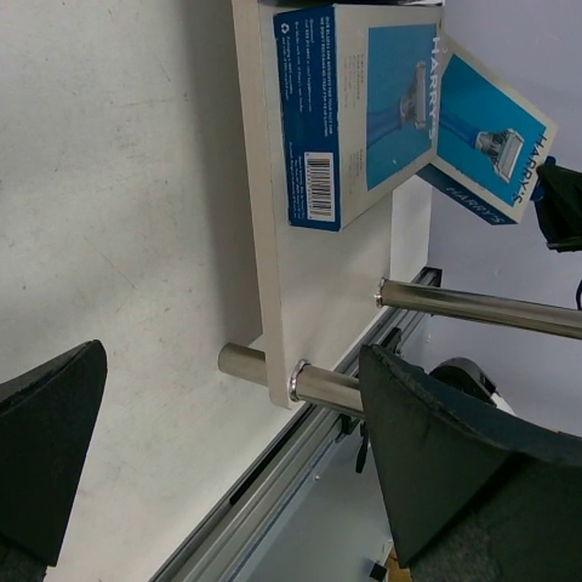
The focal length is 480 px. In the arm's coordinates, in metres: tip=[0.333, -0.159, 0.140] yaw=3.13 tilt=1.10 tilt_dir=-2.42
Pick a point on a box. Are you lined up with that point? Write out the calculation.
Box: pixel (358, 84)
Going straight down, the gripper lands at: (16, 293)
Gap right in the picture ≈ 0.148 m
Gap up in the picture ≈ 0.102 m
Picture right, in the arm's axes = (cos(yaw), sin(yaw)) = (cos(3.13), sin(3.13)) = (-1.000, 0.012)
Picture up, in the arm's axes = (-sin(yaw), cos(yaw)) = (-0.012, -1.000)
Move = gap right × picture right + gap up × picture up = 0.148 × (-1.000, 0.012) + 0.102 × (-0.012, -1.000) = (-0.149, -0.100) m
New position = tip + move = (0.333, -0.159) + (-0.149, -0.100) = (0.184, -0.259) m
Distance to move = √((-0.149)² + (-0.100)²) = 0.179 m
Lined up (within 0.02 m)? 0.179 ≥ 0.02, so no
